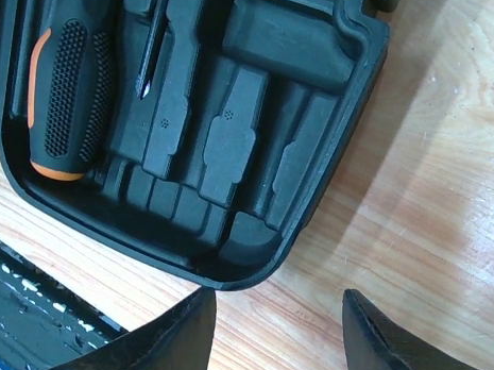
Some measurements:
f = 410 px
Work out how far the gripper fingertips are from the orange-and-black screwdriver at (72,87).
0.115 m
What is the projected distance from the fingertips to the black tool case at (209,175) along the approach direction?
0.041 m
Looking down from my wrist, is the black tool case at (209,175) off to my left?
Yes
